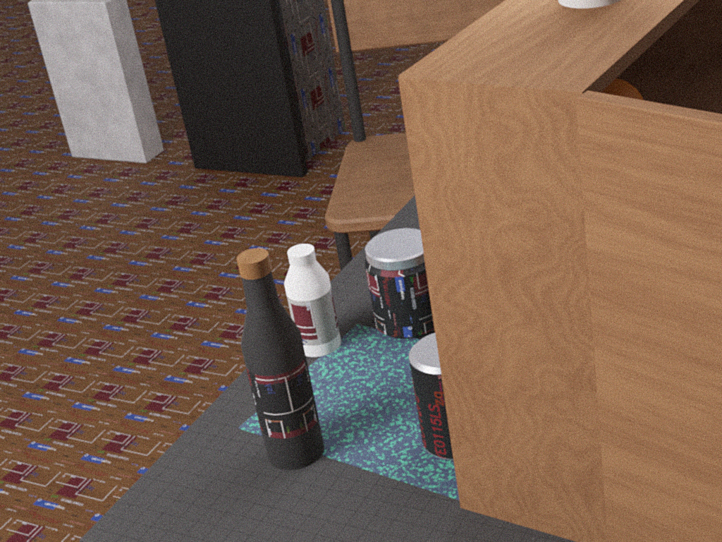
Q: From this vantage point, how far off is the jar @ 399,284?
A: Estimated at 137.0 cm.
Q: Depth reading at the bottle @ 277,370?
A: Depth: 117.1 cm.
Q: Is it pixel 278,305 or pixel 425,299 that's farther from the camera?
A: pixel 425,299
Q: How much distance separates the camera from pixel 453,447?
A: Somewhere near 110.6 cm.
Q: Check whether the distance from the camera to pixel 512,375 exceeds 60 cm. Write 1 for yes and 0 for no.
A: 1
Q: is the camera less than 57 cm away from pixel 167,461
Write 1 for yes and 0 for no.
A: 0
Q: Need to know the nearer one: pixel 252,50 or pixel 202,507.
A: Should be pixel 202,507.
Q: How far off is the jar @ 399,284 from the bottle @ 277,370?
A: The distance is about 24.8 cm.
